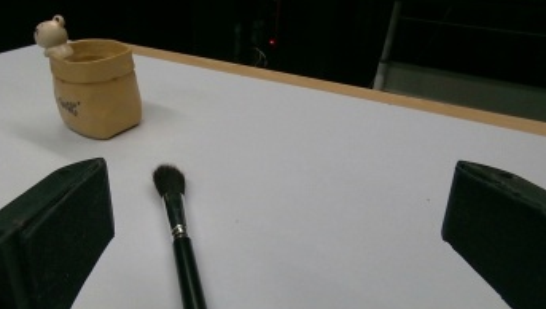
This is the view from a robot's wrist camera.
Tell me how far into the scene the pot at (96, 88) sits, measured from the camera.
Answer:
around 0.294 meters
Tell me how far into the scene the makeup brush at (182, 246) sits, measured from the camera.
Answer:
around 0.197 meters
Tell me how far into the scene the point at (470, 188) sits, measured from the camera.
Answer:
around 0.084 meters
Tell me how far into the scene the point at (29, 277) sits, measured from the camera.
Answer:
around 0.055 meters
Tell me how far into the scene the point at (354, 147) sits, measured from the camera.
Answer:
around 0.331 meters
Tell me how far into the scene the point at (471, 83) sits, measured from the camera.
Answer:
around 1.539 meters
